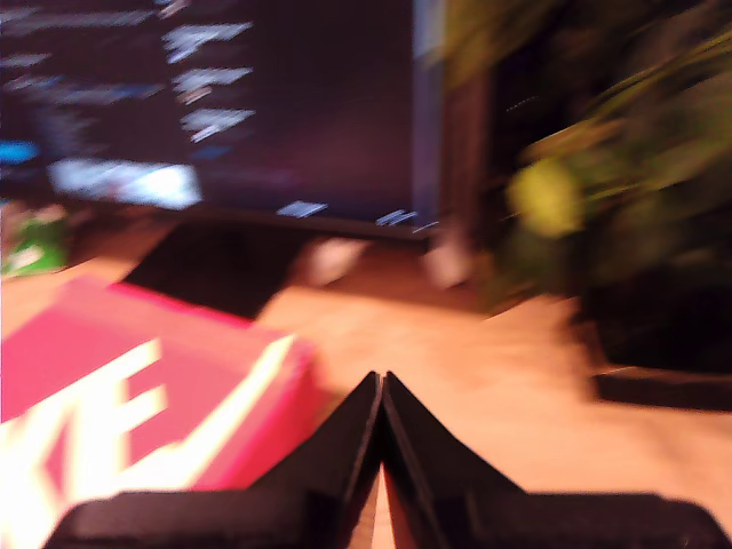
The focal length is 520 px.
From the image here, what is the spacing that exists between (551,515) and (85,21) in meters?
0.465

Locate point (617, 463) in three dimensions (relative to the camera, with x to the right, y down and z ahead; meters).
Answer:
(0.175, 0.136, 0.375)

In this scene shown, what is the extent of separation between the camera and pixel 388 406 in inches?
4.31

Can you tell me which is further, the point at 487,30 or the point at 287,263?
the point at 287,263

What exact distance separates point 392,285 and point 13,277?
46.3 centimetres

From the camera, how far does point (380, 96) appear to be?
348 millimetres

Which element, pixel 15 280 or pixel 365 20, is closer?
pixel 365 20

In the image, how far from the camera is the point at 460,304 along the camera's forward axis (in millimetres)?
520

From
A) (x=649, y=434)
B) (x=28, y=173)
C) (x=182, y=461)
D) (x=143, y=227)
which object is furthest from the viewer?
(x=143, y=227)

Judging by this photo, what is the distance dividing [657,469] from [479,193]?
0.265 metres

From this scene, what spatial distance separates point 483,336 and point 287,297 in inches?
8.25

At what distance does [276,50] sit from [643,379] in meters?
0.350

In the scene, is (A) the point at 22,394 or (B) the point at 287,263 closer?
(A) the point at 22,394

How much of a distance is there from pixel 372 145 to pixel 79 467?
0.266m

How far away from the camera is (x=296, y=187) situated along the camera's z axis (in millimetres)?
411

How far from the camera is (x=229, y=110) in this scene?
15.48 inches

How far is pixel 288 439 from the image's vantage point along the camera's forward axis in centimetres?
31.9

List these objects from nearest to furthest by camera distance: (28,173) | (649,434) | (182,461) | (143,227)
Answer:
(182,461)
(649,434)
(28,173)
(143,227)

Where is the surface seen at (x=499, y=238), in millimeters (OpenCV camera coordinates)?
(113, -32, 463)

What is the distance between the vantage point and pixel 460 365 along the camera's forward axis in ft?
1.510

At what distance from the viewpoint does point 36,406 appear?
31.5cm

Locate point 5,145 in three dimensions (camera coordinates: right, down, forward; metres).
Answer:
(-0.350, -0.123, 0.497)

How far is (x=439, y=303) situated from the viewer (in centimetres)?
52.5
